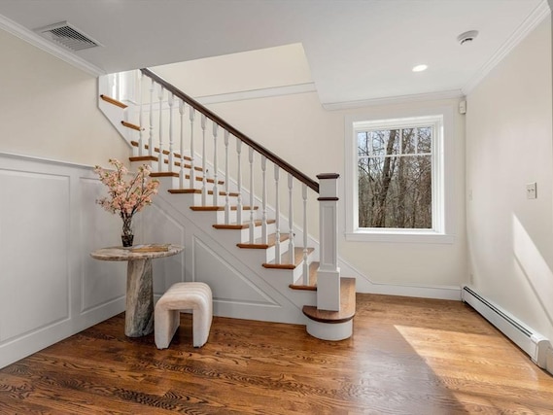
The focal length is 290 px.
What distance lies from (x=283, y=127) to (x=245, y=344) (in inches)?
104

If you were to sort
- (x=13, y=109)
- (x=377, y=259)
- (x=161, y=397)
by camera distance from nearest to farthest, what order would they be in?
(x=161, y=397) → (x=13, y=109) → (x=377, y=259)

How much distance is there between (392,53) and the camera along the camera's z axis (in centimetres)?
254

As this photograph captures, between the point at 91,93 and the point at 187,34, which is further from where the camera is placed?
the point at 91,93

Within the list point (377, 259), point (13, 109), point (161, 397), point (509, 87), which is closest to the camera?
point (161, 397)

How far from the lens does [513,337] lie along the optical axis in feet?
7.70

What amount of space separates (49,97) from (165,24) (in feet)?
3.60

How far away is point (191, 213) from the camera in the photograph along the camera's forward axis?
9.55ft

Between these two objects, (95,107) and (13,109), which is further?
(95,107)

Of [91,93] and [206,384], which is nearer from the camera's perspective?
[206,384]

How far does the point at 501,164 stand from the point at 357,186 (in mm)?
1468

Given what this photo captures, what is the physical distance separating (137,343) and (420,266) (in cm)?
307

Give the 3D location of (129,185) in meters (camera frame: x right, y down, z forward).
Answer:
(-1.30, -0.20, 2.54)

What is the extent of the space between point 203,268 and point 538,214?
271cm

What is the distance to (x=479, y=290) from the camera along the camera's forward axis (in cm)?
309

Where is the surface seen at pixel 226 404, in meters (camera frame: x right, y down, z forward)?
(-0.27, 1.06, 1.57)

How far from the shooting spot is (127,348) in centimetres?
217

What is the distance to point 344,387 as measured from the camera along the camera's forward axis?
5.74 ft

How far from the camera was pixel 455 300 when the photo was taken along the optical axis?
3412mm

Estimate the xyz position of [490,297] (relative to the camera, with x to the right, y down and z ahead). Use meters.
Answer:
(2.01, 0.85, 2.85)

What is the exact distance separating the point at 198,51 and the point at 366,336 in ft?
9.09

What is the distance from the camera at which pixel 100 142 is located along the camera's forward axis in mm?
2725

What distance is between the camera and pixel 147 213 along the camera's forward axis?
120 inches
